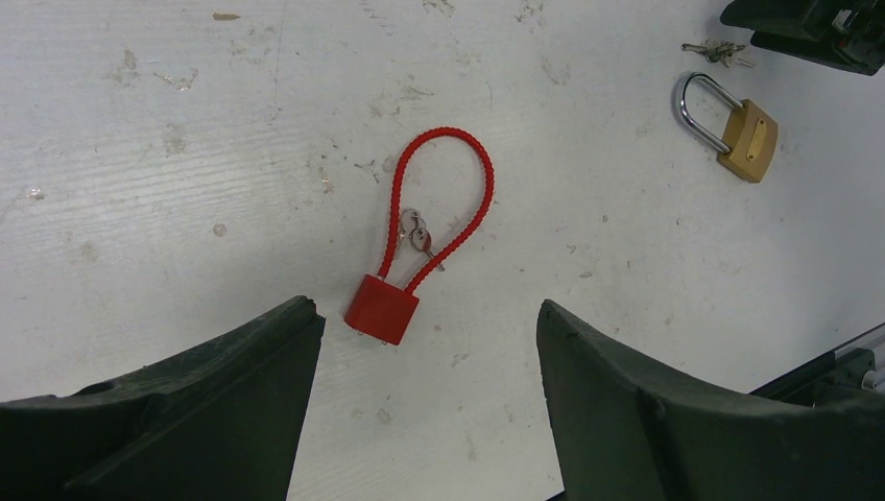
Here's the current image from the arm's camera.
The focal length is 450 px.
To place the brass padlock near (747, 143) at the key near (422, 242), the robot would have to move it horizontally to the left in the image.
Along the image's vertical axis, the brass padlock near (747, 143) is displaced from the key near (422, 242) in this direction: up.
